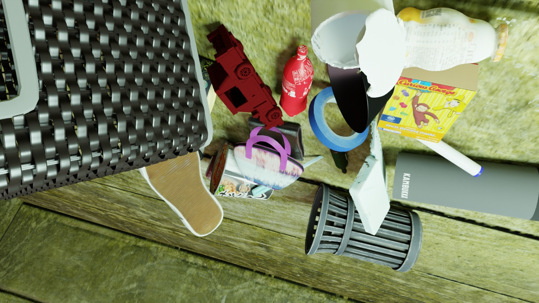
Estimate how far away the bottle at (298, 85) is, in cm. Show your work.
Opposite edges: (302, 44), (291, 116)
Real size ≈ 10.3 cm
Size in the image = sqrt((302 - 291)^2 + (116 - 44)^2) = 73 px
Focal length ≈ 390 px
Depth = focal length * real size / size in the image = 390 * 10.3 / 73 = 55.0 cm
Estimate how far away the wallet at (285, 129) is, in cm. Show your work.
Opposite edges: (248, 118), (304, 152)
Real size ≈ 12.6 cm
Size in the image = sqrt((304 - 248)^2 + (152 - 118)^2) = 66 px
Depth = focal length * real size / size in the image = 390 * 12.6 / 66 = 74.5 cm
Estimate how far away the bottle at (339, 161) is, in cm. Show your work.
Opposite edges: (330, 149), (346, 173)
Real size ≈ 5.4 cm
Size in the image = sqrt((346 - 330)^2 + (173 - 149)^2) = 29 px
Depth = focal length * real size / size in the image = 390 * 5.4 / 29 = 72.6 cm
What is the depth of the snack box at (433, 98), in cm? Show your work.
Opposite edges: (378, 128), (477, 64)
Real size ≈ 15.5 cm
Size in the image = sqrt((477 - 378)^2 + (128 - 64)^2) = 118 px
Depth = focal length * real size / size in the image = 390 * 15.5 / 118 = 51.2 cm
